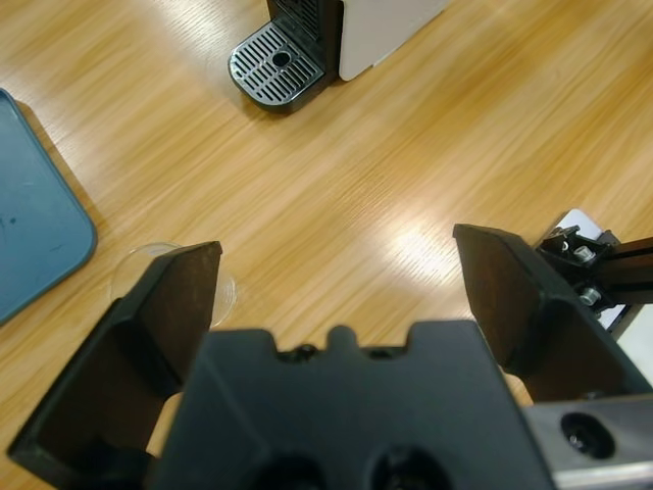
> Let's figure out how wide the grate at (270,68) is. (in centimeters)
8.2 cm.
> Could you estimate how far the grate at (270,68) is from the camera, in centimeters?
30.8 cm.
